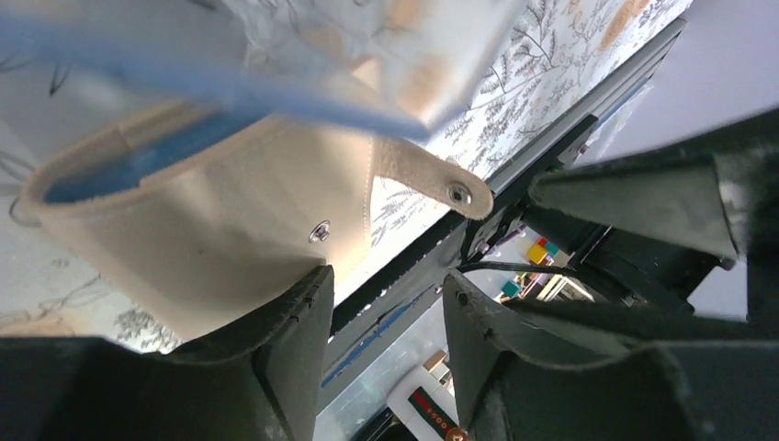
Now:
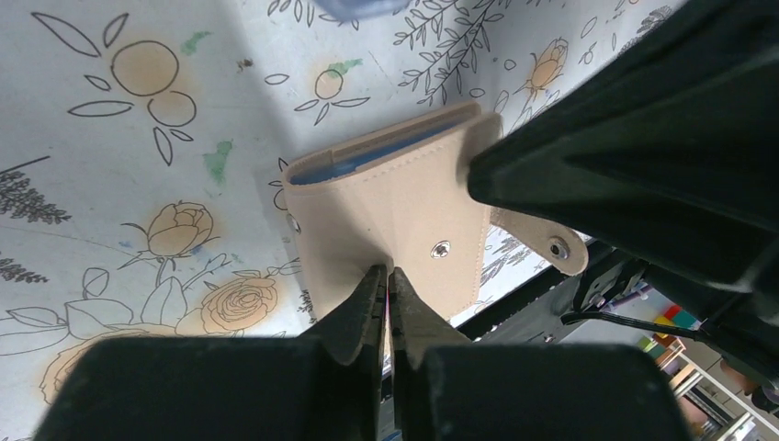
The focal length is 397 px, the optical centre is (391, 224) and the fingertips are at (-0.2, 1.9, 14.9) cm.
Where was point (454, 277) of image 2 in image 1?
[339, 251]
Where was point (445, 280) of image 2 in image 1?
[331, 256]
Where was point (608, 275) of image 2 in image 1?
[491, 221]
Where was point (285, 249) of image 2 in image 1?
[62, 275]
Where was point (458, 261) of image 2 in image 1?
[342, 237]
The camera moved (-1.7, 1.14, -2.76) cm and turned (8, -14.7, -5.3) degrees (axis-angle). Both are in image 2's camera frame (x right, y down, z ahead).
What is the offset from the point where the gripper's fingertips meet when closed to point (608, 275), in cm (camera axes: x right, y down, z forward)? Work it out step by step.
In image 1: (491, 221)
Lens distortion: small
Without the rotation = (491, 221) rotated by (-8, 14.7, 5.3) degrees = (609, 295)
Parallax in y = 295 - 275 = 20 px
Pixels from centre = 295 - 224 = 71 px
Depth = (focal length * move down - pixels from centre * move ahead) / parallax = (397 * 1.14 - 71 * (-2.76)) / 20 = (452.58 - (-195.96)) / 20 = 648.54 / 20 = 32.4 cm
Right of the camera ≈ 17.9 cm
Down from the camera ≈ 4.2 cm
From the fingertips = (right, down, depth) - fingertips = (17.9, 4.2, 32.4) - (-0.2, 1.9, 14.9) = (18.1, 2.3, 17.5) cm
Is that point where the fingertips would close? no
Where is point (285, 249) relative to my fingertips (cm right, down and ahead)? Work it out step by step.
In image 1: (62, 275)
Lens distortion: small
Without the rotation = (62, 275) rotated by (-8, 14.7, 5.3) degrees = (197, 298)
Parallax in x = 197 - 285 = -88 px
Pixels from centre = 197 - 391 = -194 px
Depth = (focal length * move right - pixels from centre * move ahead) / parallax = (397 * (-1.7) - (-194) * (-2.76)) / (-88) = (-674.9 - 535.44) / (-88) = -1210.34 / (-88) = 13.8 cm
Right of the camera = (x - centre x) * depth / focal length = (285 - 391) * 13.8 / 397 = -3.7 cm
Down from the camera = (y - centre y) * depth / focal length = (249 - 224) * 13.8 / 397 = 0.9 cm
From the fingertips = (right, down, depth) - fingertips = (-3.7, 0.9, 13.8) - (-0.2, 1.9, 14.9) = (-3.5, -1.0, -1.1) cm
Is that point where the fingertips would close? maybe
